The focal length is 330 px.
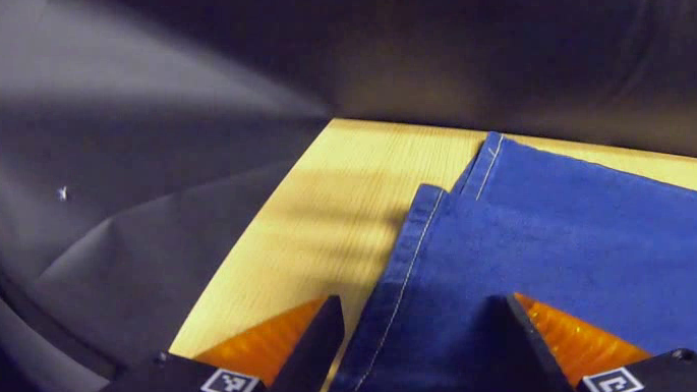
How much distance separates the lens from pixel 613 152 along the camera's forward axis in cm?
21.5

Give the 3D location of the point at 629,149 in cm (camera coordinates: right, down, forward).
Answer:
(25.3, -4.4, 21.3)

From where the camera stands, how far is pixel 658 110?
15.8 cm

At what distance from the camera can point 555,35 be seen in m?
0.143

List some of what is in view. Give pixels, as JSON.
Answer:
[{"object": "wooden table", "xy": [313, 202]}, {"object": "cuffs", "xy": [425, 273]}, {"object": "jeans", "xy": [618, 254]}]

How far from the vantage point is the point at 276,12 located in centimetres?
18.3

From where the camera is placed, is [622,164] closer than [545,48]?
No

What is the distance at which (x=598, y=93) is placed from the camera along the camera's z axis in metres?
0.170

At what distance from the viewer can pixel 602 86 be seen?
0.163 meters

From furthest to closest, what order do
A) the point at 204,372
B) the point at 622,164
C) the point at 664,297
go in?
the point at 622,164 > the point at 664,297 > the point at 204,372

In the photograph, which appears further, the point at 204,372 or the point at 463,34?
the point at 463,34

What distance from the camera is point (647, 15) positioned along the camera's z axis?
97 millimetres

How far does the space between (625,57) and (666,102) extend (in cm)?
7.1

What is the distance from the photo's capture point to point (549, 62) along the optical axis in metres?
0.164

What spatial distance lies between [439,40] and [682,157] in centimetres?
28.0

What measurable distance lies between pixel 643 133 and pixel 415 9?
0.228 m

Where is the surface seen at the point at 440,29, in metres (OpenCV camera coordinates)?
(0.051, -0.115, 0.168)

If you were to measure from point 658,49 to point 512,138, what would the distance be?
0.151 m
